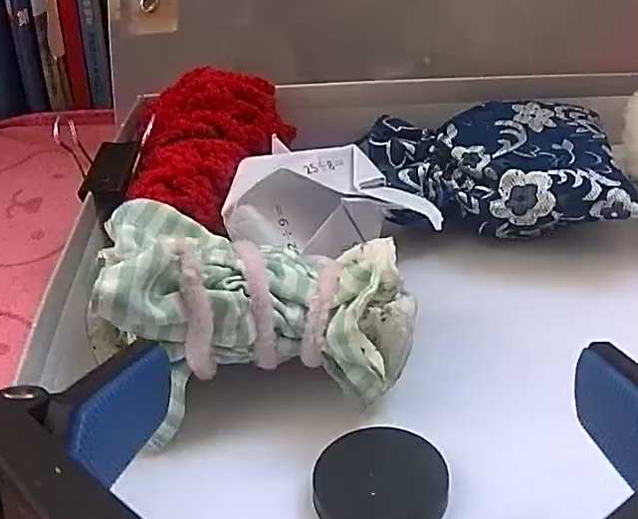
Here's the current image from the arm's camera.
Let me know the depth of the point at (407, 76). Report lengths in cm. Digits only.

30.4

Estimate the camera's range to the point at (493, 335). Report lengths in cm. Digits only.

21.7

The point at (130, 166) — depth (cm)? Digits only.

23.9

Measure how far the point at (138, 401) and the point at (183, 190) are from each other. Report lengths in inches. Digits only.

4.1

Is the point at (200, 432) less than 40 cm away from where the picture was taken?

Yes.

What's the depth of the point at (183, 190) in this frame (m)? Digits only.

0.219

